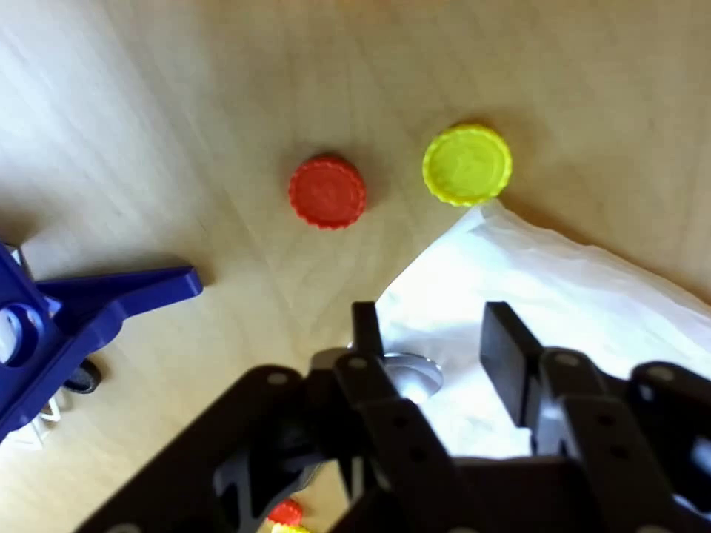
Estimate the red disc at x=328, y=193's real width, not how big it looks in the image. ~32 mm.
